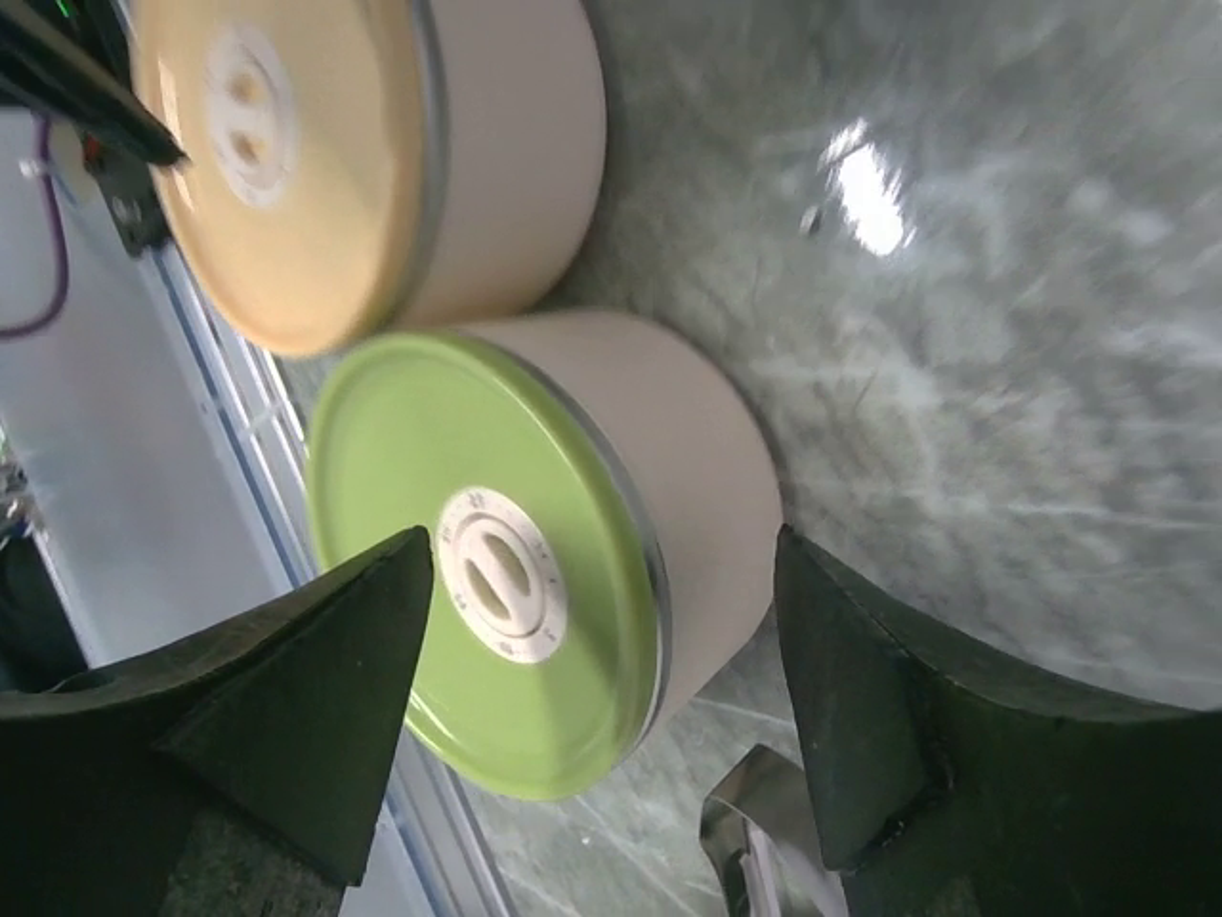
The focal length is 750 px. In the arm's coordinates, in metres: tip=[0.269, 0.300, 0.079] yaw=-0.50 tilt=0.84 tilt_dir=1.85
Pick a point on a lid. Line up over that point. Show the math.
Lid: at (440, 434)
Going straight down, the gripper lands at: (598, 547)
Error right in the image ~ -0.044 m
Error up in the image ~ 0.016 m
Image right, in the arm's axes = (cos(yaw), sin(yaw)) = (cos(-0.50), sin(-0.50)) = (0.878, -0.479)
Image up, in the arm's axes = (-sin(yaw), cos(yaw)) = (0.479, 0.878)
Move = error right * image right + error up * image up = -0.044 * (0.878, -0.479) + 0.016 * (0.479, 0.878) = (-0.031, 0.035) m
New position = tip + move = (0.269, 0.300) + (-0.031, 0.035) = (0.238, 0.335) m
Distance to move = sqrt((-0.031)**2 + 0.035**2) = 0.047 m
Lined up before the move (within 0.02 m)? 0.047 >= 0.02, so no
